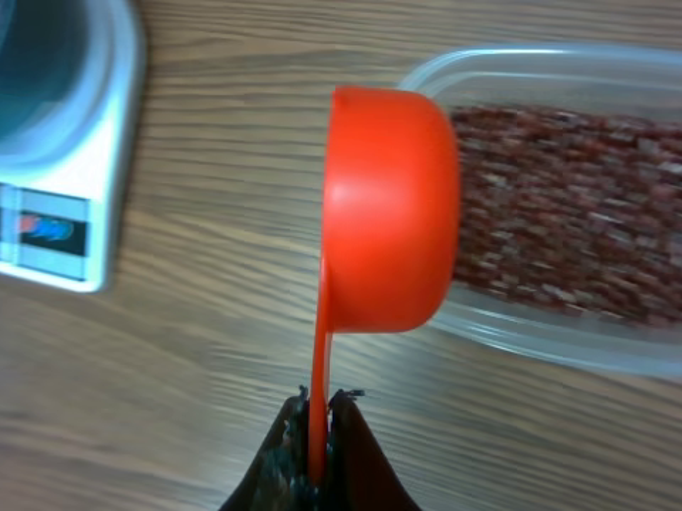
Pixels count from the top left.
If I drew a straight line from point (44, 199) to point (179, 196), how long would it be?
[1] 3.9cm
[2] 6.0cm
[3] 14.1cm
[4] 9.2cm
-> [4]
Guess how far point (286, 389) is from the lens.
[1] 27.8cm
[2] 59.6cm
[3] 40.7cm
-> [1]
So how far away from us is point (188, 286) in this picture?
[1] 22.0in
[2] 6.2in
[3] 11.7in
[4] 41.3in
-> [3]
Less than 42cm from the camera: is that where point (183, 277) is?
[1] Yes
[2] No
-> [1]
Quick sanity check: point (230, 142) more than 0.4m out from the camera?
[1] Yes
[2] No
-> [2]
